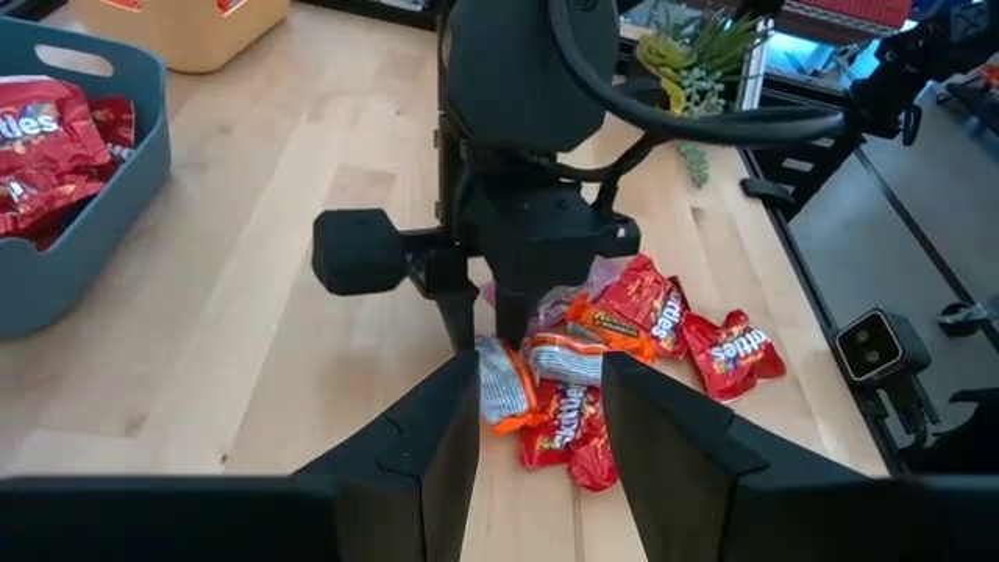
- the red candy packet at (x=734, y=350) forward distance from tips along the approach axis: 230 mm
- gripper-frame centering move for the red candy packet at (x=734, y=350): right: 155 mm; down: 111 mm
